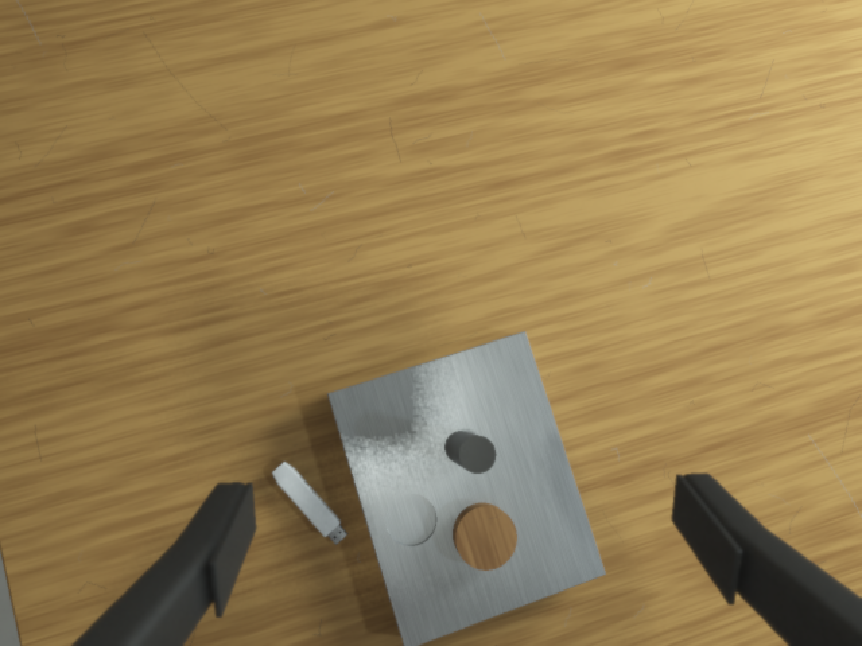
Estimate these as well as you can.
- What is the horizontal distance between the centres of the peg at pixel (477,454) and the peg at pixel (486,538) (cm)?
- about 4 cm
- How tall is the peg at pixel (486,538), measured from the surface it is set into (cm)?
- about 1 cm
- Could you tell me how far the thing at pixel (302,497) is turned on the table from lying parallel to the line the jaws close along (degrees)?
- about 49 degrees
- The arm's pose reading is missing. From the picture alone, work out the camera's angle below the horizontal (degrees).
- about 81 degrees
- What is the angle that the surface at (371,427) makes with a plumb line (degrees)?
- about 90 degrees
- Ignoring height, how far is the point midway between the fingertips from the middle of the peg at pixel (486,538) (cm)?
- about 5 cm
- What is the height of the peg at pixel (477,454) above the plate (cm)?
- about 5 cm
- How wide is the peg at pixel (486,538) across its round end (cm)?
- about 3 cm
